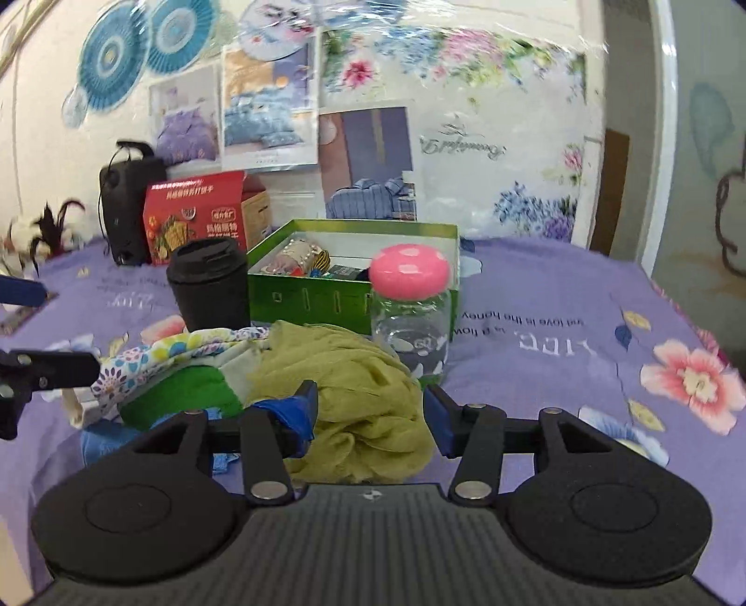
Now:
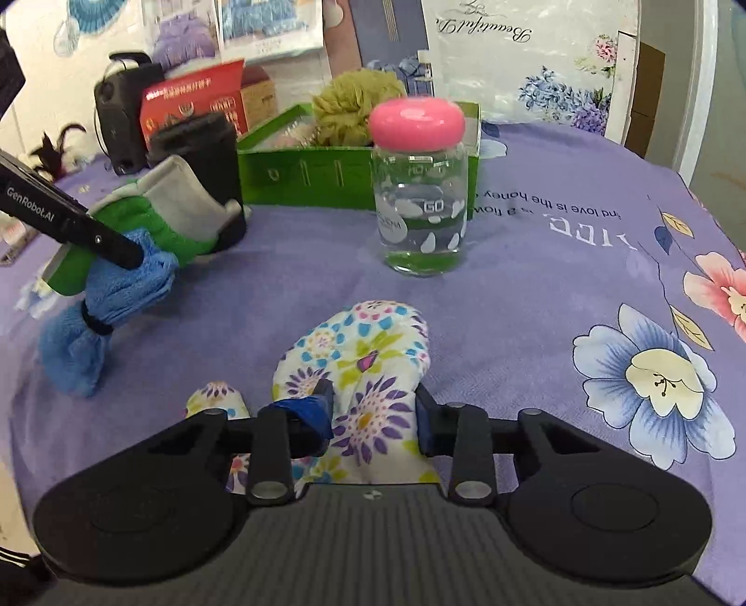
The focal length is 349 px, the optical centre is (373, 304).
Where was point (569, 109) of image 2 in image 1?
[538, 220]
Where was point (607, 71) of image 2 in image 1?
[574, 179]
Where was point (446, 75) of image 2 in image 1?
[428, 194]
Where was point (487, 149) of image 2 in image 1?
[464, 267]
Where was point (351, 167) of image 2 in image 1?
[349, 297]
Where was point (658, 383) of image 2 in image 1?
hidden
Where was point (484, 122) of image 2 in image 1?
[461, 239]
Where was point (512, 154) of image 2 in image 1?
[487, 270]
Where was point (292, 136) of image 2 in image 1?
[289, 254]
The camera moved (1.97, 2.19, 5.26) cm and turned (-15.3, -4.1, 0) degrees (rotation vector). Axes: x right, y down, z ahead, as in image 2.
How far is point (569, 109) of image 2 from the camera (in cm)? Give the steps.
In image 1: (538, 220)
Lens distortion: too large to triangulate
Depth by eye: about 43.8 cm
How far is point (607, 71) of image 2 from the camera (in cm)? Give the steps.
In image 1: (574, 179)
Lens distortion: too large to triangulate
Depth by eye: about 37.2 cm
